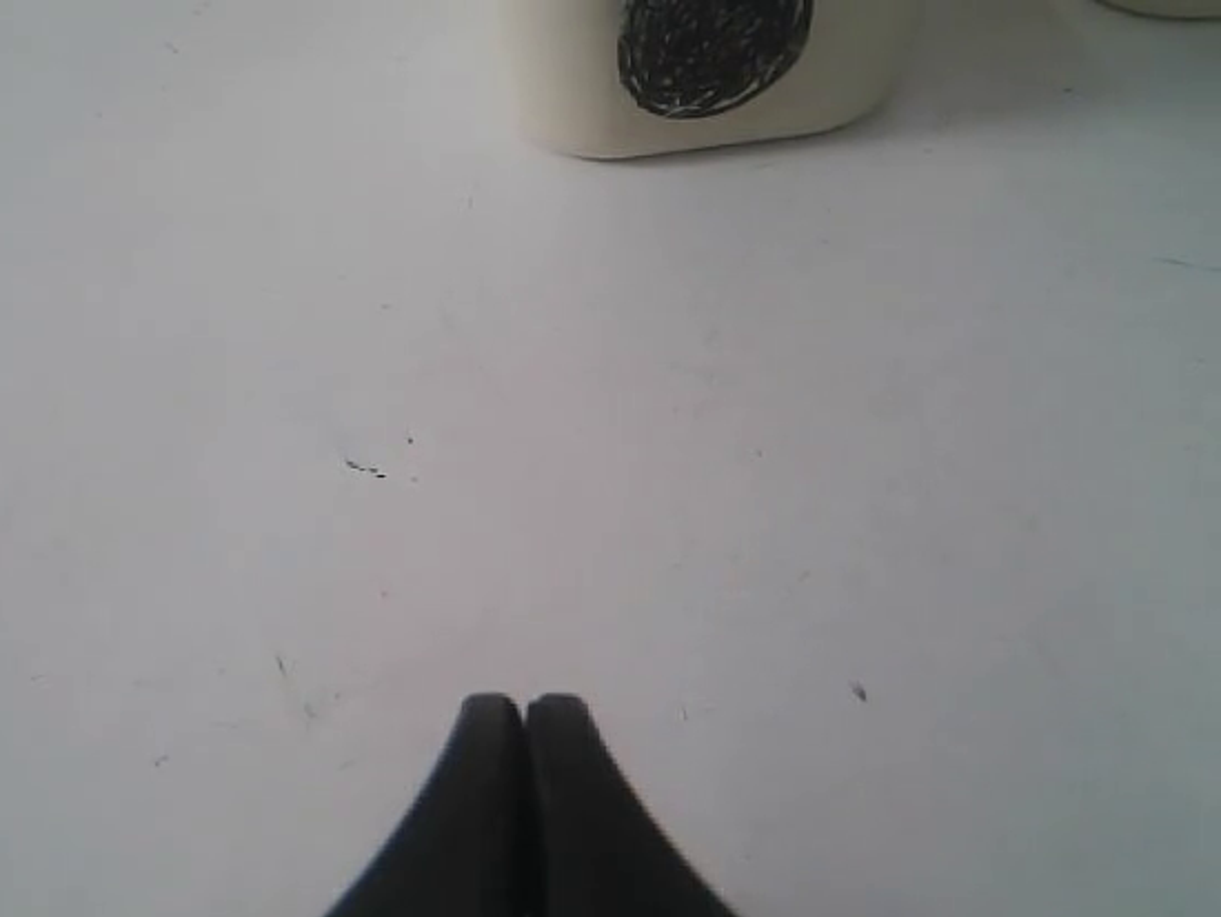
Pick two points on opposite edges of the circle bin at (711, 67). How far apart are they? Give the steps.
Actual size: about 12.3 cm
Edges: (513, 78), (893, 78)
Size in the image = 893 - 513 = 380 px
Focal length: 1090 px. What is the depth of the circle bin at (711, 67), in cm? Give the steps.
Depth = focal length * actual size / size in the image = 1090 * 12.3 / 380 = 35.3 cm
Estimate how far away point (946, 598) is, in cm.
27.8
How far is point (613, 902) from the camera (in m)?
0.077
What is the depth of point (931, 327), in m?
0.334
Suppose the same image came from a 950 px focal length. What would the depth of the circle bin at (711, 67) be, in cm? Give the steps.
Depth = focal length * actual size / size in the image = 950 * 12.3 / 380 = 30.8 cm
